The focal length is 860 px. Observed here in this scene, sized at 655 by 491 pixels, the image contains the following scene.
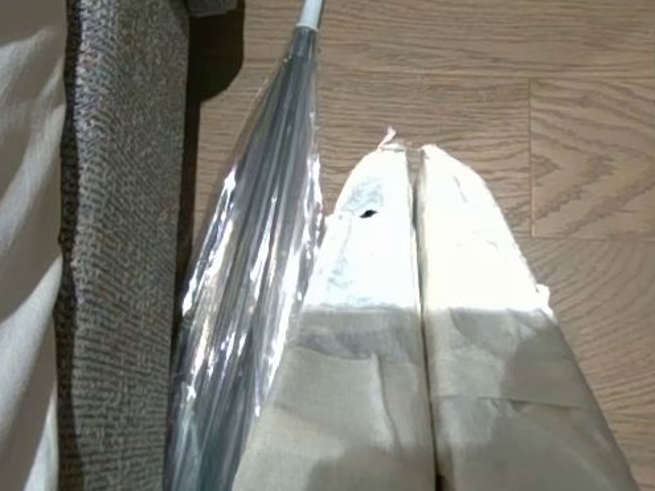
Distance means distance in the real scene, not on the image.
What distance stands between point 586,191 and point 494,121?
0.093 metres

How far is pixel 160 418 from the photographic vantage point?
51.7cm

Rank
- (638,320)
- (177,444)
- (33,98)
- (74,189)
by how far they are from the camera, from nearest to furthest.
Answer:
(33,98)
(74,189)
(177,444)
(638,320)

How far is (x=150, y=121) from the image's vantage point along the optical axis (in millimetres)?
456

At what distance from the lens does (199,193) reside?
68.2cm

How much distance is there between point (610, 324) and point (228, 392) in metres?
0.299

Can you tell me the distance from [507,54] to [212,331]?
33.3 centimetres

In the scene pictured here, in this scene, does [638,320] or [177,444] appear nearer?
[177,444]

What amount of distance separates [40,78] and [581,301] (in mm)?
484

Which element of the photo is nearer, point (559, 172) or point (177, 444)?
point (177, 444)

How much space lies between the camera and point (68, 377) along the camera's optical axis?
34.5 centimetres

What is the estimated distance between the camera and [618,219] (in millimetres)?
676

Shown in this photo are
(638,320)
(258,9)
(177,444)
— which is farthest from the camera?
(258,9)

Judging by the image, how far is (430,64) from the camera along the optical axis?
703mm

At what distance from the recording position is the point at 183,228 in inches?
26.56

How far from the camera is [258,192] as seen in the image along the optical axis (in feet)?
2.180

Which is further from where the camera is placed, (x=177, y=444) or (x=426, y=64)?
(x=426, y=64)

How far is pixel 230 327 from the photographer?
619 millimetres

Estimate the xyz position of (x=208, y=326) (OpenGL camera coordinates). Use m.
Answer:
(-0.087, -0.059, -0.620)

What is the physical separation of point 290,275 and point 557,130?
250 millimetres

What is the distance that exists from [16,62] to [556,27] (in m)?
0.535

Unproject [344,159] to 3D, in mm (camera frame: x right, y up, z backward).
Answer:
(14, 70, -694)

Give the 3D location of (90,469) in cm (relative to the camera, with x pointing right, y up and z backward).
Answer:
(-10.4, -9.9, -37.6)
